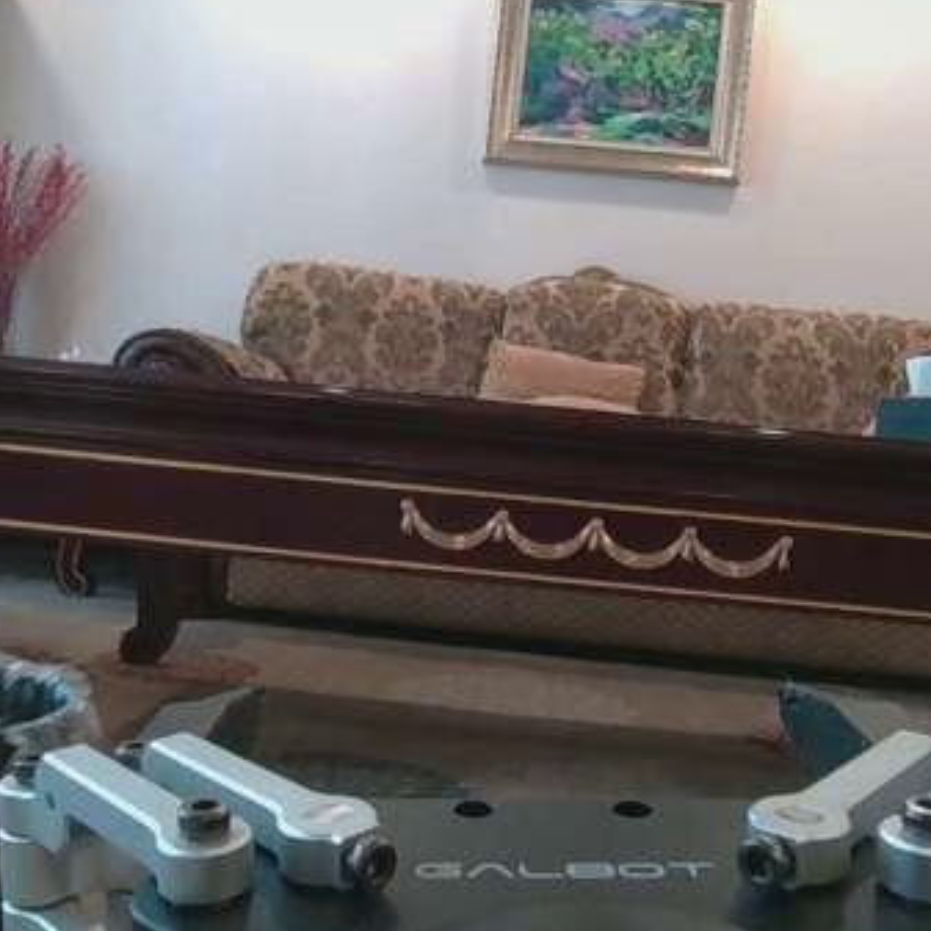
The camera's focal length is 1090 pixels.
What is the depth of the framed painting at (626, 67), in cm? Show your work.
Real size ≈ 77.8 cm
Opposite edges: (499, 56), (746, 79)
Size in pixels = √((746 − 499)² + (79 − 56)²) = 248 px
Depth = focal length × real size / size in pixels = 1090 × 77.8 / 248 = 341.9 cm
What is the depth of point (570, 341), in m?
3.106
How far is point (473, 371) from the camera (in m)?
3.090
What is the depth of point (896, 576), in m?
1.251
